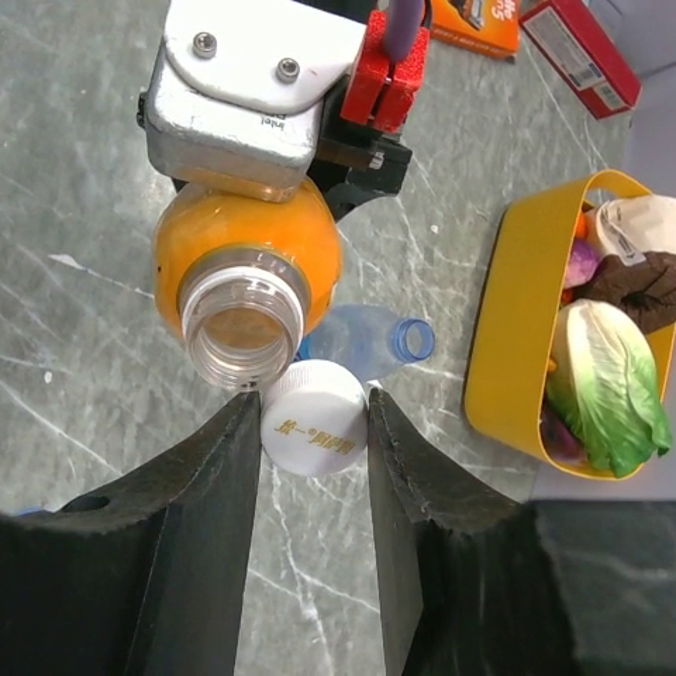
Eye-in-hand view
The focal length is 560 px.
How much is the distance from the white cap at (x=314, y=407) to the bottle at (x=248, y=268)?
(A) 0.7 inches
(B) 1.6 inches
(B)

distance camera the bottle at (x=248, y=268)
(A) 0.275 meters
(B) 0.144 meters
(B)

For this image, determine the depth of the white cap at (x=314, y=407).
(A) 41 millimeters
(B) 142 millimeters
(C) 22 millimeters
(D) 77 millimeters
(B)

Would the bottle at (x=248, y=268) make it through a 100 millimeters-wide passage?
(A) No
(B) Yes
(B)

